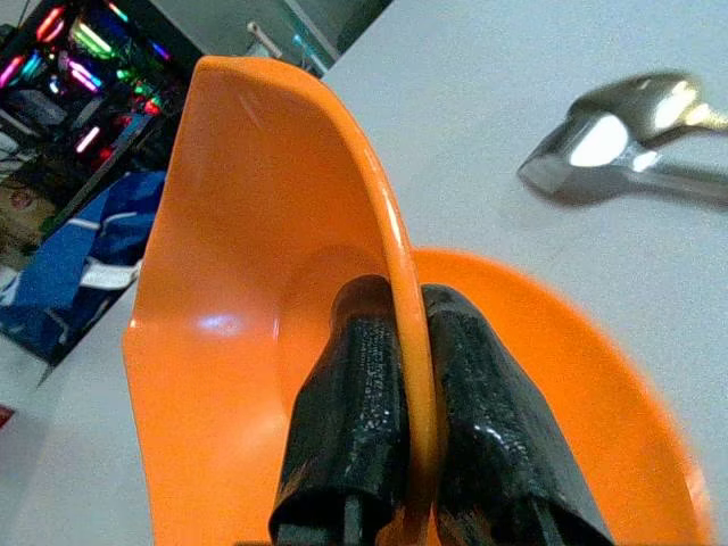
direct distance the metal spoon at pixel (619, 148)–pixel (619, 242) (inches): 1.9
additional distance pixel (468, 230) beyond pixel (603, 222) (inches): 2.1
the metal spoon at pixel (619, 148) vs pixel (231, 398) closest: pixel (231, 398)
